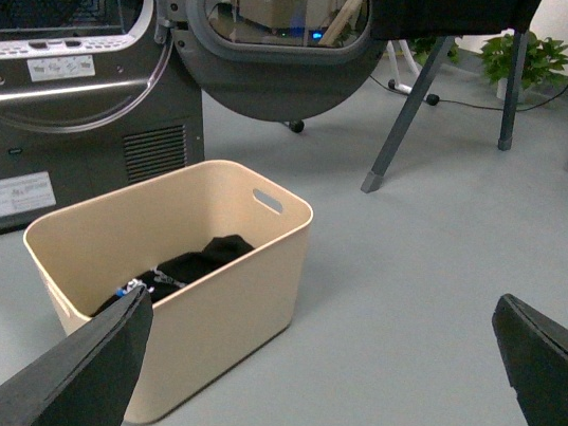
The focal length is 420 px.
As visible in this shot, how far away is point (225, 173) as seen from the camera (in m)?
0.822

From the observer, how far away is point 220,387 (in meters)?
0.677

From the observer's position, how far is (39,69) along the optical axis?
0.904 m

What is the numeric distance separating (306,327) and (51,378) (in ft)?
2.507

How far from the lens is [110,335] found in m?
0.079

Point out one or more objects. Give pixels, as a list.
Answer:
- grey floor (419,284)

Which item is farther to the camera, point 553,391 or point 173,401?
point 173,401

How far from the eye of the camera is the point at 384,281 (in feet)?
3.076

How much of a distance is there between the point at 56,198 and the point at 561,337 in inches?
43.89

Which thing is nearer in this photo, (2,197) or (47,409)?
(47,409)

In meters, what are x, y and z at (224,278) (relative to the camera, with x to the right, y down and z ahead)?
(-0.079, 0.088, 0.562)

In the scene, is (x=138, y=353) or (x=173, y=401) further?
(x=173, y=401)

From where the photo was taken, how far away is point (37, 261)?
21.85 inches

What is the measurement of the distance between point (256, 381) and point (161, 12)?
81.0cm

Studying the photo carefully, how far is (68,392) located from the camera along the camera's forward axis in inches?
2.63

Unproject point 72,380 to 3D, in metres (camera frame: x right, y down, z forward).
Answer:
(-0.035, 0.027, 0.068)

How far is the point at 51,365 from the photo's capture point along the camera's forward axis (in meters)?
0.070

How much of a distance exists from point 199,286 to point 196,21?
0.682m
